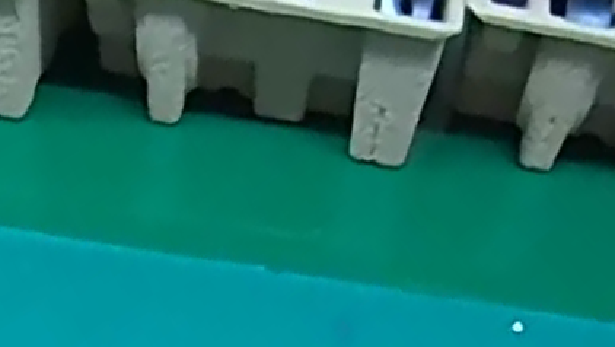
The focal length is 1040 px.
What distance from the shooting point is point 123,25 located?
604 millimetres

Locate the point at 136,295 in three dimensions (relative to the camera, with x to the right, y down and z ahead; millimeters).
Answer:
(-89, 63, 538)

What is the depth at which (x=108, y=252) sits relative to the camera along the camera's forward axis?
534 millimetres

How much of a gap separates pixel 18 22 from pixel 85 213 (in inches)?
5.06

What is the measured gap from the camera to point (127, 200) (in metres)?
0.634

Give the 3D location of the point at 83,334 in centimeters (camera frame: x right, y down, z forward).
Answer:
(-11.5, 8.3, 53.2)

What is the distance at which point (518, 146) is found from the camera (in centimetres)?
65.6

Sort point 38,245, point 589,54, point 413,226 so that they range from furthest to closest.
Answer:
1. point 413,226
2. point 589,54
3. point 38,245

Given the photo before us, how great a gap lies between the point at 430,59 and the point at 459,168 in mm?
100

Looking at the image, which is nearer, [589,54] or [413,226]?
[589,54]

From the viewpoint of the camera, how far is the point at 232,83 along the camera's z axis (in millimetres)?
652

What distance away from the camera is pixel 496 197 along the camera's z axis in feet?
2.170

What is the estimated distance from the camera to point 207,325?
1.777 feet

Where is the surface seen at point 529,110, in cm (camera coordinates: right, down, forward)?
(13.0, -3.8, 63.0)

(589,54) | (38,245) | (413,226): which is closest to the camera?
(38,245)

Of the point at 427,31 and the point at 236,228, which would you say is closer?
the point at 427,31

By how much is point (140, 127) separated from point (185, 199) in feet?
0.174

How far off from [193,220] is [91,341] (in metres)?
0.121

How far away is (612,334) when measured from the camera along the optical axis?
53.9 centimetres

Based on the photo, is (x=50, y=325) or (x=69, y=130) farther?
(x=69, y=130)

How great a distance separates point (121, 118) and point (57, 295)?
0.486 feet

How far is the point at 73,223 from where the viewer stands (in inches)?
24.89

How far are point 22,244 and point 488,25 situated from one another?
27.6cm
